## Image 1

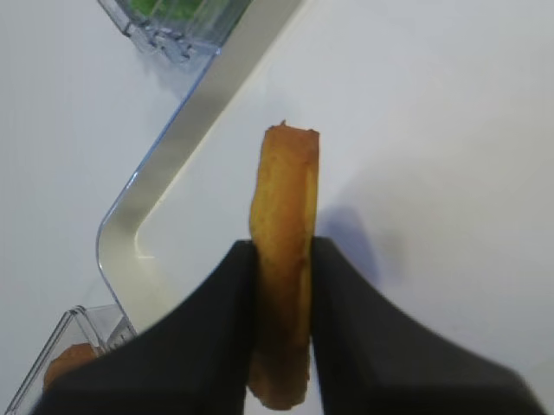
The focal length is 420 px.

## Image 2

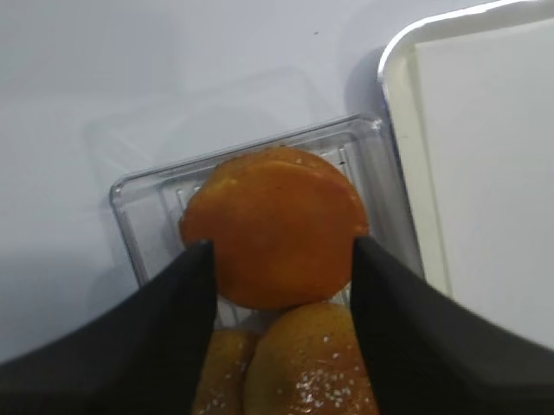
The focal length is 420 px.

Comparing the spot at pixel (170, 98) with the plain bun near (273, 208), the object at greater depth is the spot at pixel (170, 98).
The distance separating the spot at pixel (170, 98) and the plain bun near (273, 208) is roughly 10 centimeters.
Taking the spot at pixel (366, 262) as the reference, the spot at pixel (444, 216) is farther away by 14 centimeters.
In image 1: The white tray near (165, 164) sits 28 centimeters from the camera.
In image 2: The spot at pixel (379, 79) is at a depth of 24 centimeters.
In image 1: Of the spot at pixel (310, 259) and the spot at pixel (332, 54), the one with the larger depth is the spot at pixel (332, 54).
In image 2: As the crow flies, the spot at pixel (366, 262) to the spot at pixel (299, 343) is 12 centimeters.
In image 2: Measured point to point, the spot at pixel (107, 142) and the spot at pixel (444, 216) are 20 centimeters apart.
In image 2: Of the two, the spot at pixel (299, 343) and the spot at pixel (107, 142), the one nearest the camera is the spot at pixel (299, 343).
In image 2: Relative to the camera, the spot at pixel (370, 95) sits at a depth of 24 centimeters.
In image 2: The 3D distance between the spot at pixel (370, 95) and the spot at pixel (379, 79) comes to 1 centimeter.
